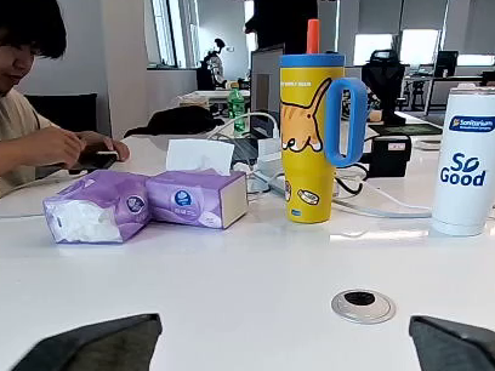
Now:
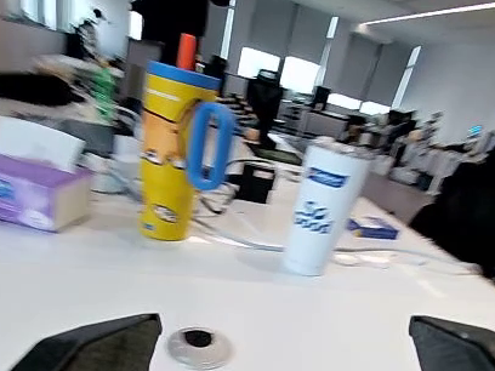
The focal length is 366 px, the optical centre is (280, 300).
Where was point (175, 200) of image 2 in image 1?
[318, 182]
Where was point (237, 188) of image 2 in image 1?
[369, 168]
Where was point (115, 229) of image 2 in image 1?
[268, 220]
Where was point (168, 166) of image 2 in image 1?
[307, 151]
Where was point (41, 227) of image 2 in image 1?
[215, 226]
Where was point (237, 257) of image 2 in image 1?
[383, 228]
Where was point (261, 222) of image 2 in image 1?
[401, 194]
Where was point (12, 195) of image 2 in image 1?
[191, 202]
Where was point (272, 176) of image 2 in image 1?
[407, 147]
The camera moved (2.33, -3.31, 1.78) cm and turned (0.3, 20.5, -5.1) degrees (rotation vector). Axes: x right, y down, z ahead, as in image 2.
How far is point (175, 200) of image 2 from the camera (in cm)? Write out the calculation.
Same point in image 1: (318, 182)
Lens distortion: small
Corrected for the turn = (318, 182) rotated by (-0.3, -20.5, 5.1) degrees = (196, 179)
Parallax in x = 196 - 175 = 21 px
Pixels from centre = 196 - 280 = -84 px
Depth = (focal length * move right - pixels from centre * move ahead) / parallax = (366 * 2.33 - (-84) * 1.78) / 21 = (852.78 - (-149.52)) / 21 = 1002.3 / 21 = 47.7 cm
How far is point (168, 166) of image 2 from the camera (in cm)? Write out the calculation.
Same point in image 1: (307, 151)
Lens distortion: small
Corrected for the turn = (307, 151) rotated by (-0.3, -20.5, 5.1) degrees = (187, 146)
Parallax in y = 146 - 166 = -20 px
Pixels from centre = 146 - 300 = -154 px
Depth = (focal length * move down - pixels from centre * move ahead) / parallax = (366 * (-3.31) - (-154) * 1.78) / (-20) = (-1211.46 - (-274.12)) / (-20) = -937.34 / (-20) = 46.9 cm
